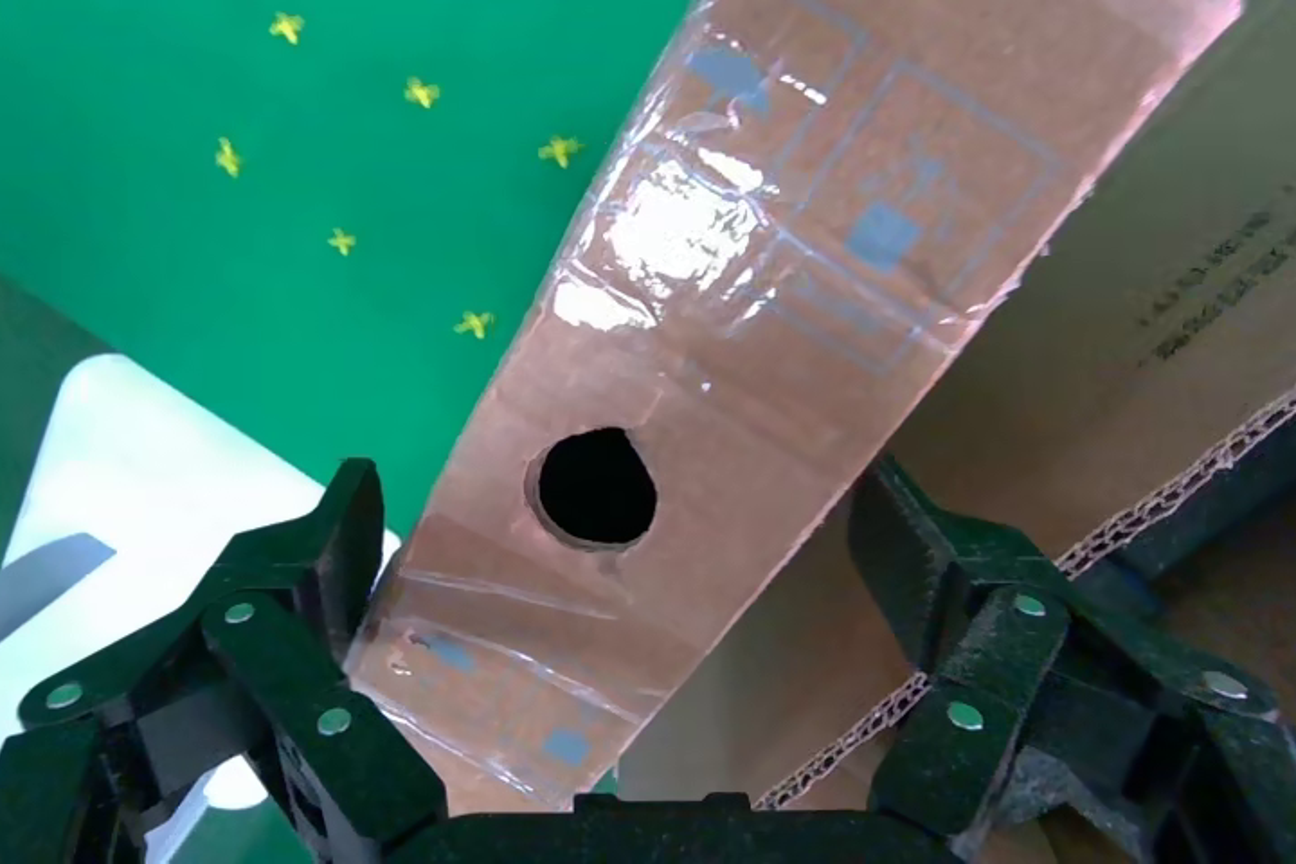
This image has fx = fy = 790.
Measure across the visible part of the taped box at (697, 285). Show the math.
Real span ~ 5.2 cm
Edges: (589, 197), (884, 438)
Span in the image = sqrt((884 - 589)**2 + (438 - 197)**2) = 381 px
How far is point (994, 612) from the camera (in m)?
0.101
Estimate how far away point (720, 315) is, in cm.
10.4
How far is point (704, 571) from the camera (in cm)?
11.8
